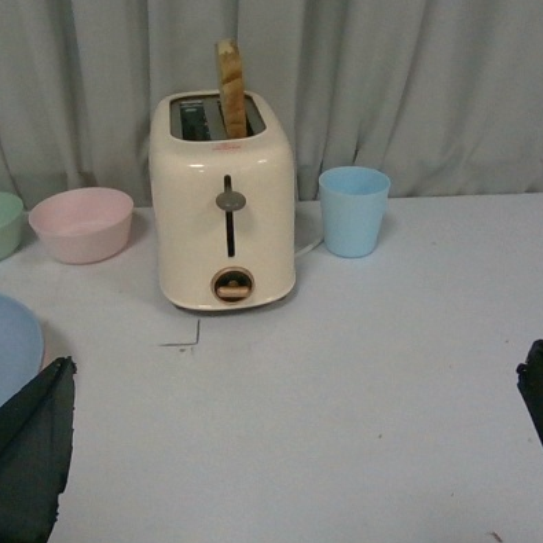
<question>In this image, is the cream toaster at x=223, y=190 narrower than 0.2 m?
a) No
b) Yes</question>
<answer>b)</answer>
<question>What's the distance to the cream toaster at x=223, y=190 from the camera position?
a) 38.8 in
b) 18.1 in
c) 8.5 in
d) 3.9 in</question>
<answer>b)</answer>
